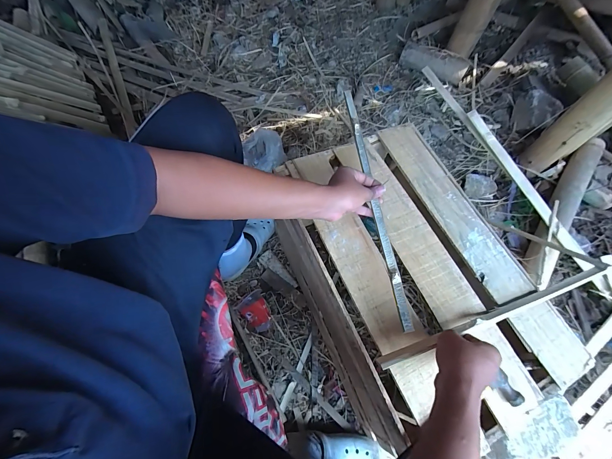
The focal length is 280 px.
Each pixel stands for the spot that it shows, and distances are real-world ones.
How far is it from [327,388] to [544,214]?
0.806 meters

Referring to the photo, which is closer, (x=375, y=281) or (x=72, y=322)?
(x=72, y=322)

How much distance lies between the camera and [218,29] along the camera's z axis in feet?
3.902

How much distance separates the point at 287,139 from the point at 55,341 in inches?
35.53

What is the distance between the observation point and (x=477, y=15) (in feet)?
3.286

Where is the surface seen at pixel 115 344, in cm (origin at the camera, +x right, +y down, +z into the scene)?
(-19.3, 11.7, 28.9)

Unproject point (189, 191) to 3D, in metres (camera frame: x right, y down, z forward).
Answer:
(-0.146, -0.048, 0.357)

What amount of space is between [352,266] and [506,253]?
32.0 cm

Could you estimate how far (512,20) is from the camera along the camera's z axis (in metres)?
1.185

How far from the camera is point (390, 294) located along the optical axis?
0.509m

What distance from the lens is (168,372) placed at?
0.340 m

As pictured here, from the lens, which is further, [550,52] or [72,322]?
[550,52]

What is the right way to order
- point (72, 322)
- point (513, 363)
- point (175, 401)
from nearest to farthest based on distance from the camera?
point (72, 322) → point (175, 401) → point (513, 363)

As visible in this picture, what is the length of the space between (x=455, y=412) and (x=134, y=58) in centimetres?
132.1

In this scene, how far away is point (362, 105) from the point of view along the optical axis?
3.587 feet

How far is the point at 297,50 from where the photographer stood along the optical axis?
119.2 cm

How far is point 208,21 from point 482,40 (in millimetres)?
1153

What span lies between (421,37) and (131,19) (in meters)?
1.133

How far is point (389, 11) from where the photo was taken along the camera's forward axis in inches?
49.67

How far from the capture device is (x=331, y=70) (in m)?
1.185

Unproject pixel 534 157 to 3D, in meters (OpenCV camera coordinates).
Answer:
(0.748, -0.236, 0.920)

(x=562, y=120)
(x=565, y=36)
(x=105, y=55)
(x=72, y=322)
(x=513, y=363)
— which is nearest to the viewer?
(x=72, y=322)
